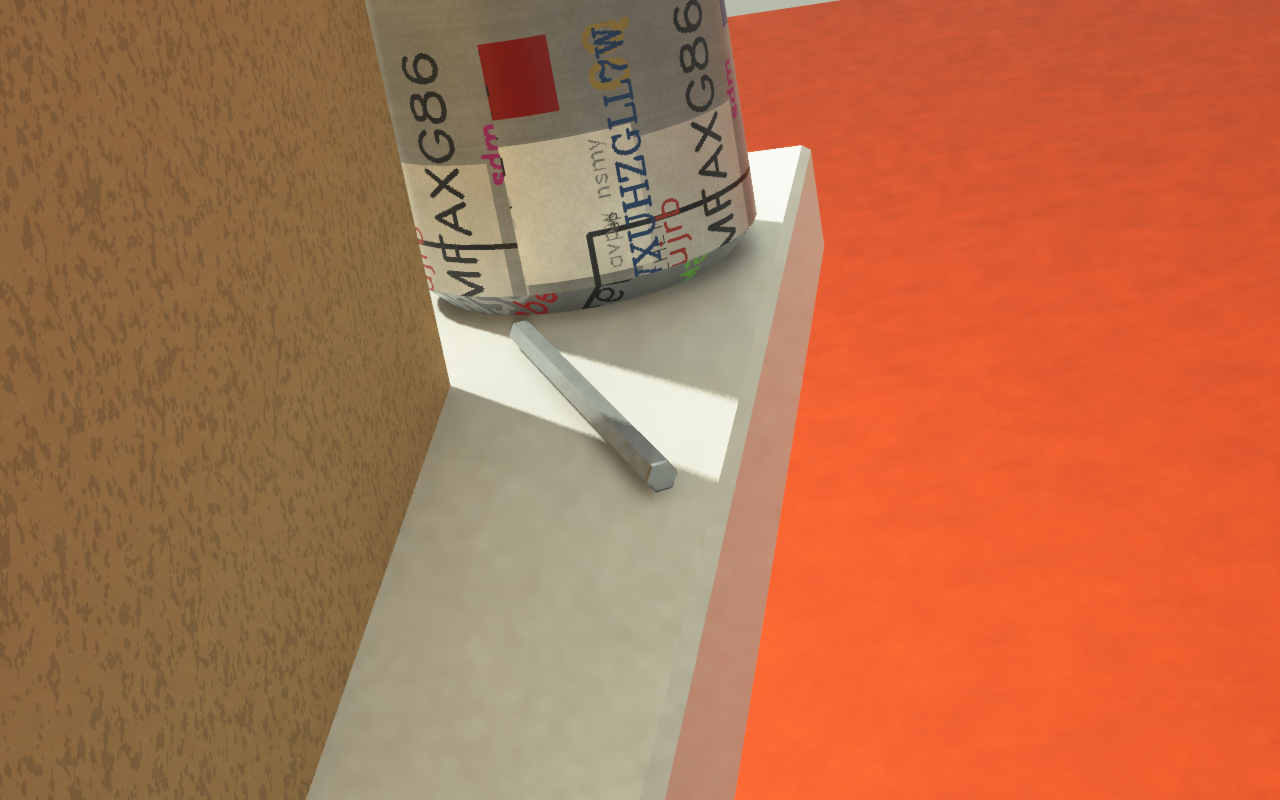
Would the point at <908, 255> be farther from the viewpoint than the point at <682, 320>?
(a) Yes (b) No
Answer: a
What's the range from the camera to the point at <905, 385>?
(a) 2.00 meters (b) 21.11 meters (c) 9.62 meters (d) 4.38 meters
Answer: a
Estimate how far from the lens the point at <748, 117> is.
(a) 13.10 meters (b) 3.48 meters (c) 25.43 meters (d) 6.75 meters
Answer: b
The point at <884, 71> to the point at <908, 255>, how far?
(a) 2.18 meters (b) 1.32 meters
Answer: b
